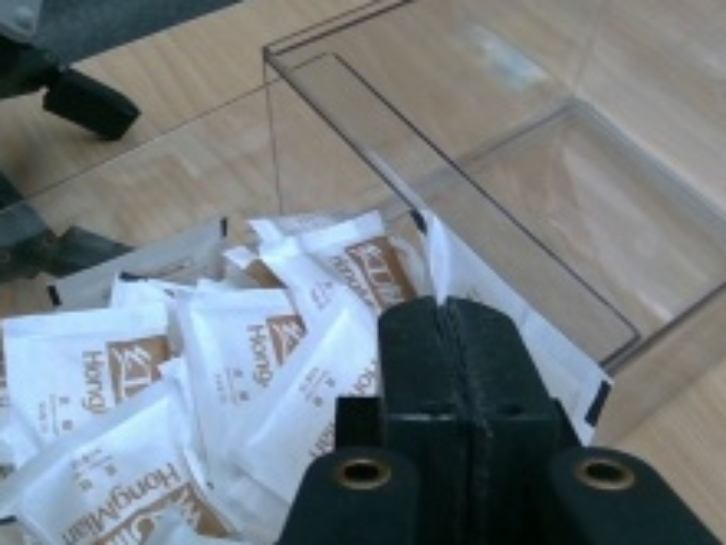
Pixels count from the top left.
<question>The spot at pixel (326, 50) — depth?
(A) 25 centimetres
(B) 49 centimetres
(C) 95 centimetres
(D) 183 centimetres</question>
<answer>A</answer>
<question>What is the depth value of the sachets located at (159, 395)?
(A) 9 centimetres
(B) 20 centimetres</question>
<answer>B</answer>
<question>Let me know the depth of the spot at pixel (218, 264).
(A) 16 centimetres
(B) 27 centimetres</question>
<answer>B</answer>
